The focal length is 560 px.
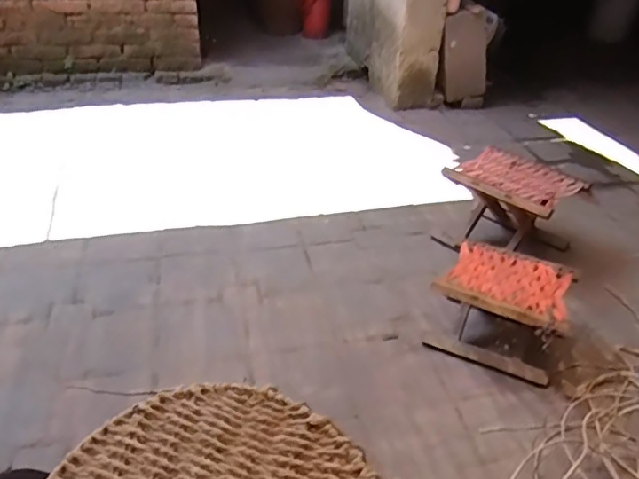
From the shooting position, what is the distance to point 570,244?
5.786 feet

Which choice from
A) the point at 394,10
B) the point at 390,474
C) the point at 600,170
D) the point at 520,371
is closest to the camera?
the point at 390,474

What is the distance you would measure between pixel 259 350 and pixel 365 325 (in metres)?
0.274

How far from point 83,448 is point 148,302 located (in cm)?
101.1

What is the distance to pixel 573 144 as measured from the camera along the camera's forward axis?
249.2cm

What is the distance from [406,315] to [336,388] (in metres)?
0.329

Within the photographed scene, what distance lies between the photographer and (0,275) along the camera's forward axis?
56.62 inches

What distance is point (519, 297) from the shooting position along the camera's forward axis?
1205mm

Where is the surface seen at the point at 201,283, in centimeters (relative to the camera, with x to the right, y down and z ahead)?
(-31.4, 11.7, 147.4)

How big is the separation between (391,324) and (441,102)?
1.699 meters

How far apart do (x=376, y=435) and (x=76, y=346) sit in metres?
0.737

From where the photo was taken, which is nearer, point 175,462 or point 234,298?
point 175,462

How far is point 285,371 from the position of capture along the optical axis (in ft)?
4.081

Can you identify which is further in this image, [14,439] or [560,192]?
[560,192]

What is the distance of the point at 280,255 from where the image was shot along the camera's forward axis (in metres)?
1.614

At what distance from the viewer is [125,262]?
153.0cm

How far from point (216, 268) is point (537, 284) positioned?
81.8cm

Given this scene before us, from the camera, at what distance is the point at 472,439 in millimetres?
1122

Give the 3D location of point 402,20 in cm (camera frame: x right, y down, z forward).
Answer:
(37.4, -98.7, 250.7)

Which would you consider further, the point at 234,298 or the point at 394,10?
the point at 394,10

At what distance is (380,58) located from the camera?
281.6cm

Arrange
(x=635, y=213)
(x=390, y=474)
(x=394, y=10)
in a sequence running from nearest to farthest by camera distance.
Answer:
1. (x=390, y=474)
2. (x=635, y=213)
3. (x=394, y=10)

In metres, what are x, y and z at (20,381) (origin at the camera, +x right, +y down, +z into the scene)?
(-0.634, 0.302, 1.180)
